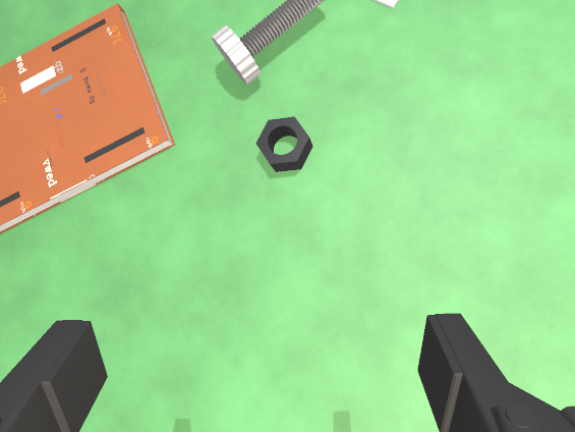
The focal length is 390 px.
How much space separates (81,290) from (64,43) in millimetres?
245

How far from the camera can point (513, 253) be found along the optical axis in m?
0.281

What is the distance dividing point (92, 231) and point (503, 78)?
37.4 centimetres

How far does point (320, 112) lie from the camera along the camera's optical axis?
336 millimetres

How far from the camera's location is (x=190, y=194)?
1.136 ft

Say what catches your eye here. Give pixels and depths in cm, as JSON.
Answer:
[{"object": "nut", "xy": [278, 132], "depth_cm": 32.9}, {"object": "bolt", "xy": [267, 30], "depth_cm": 33.0}, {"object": "book", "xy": [62, 121], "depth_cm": 37.6}]

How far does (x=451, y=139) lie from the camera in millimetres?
307

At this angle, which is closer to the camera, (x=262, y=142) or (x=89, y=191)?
(x=262, y=142)

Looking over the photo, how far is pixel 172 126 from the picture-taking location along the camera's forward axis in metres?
0.365

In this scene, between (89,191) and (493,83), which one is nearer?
(493,83)

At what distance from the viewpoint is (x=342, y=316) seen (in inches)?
11.71

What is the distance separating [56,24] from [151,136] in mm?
192

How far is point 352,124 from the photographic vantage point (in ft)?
1.075

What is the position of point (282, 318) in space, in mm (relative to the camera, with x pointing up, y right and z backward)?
(-79, -4, -307)

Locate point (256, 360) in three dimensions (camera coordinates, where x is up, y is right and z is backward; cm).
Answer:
(-11.1, -2.3, -30.4)

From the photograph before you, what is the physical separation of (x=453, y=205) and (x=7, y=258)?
0.396m

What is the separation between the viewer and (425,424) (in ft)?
0.888

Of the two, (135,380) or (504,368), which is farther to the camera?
(135,380)
